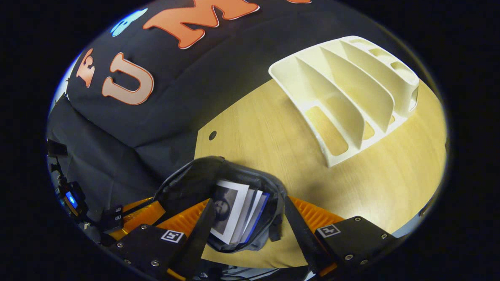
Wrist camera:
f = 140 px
Q1. Is the surface at (243, 125) nearer to the camera than the surface at (251, 213), or the other way round?
A1. the surface at (251, 213)

Q2. Guess how far the surface at (245, 60) is from the lens. I need it in mm.
A2. ~466mm

Q3. Find out if the surface at (225, 81) is farther than 1000mm from the camera
Return a boolean.
A3. false

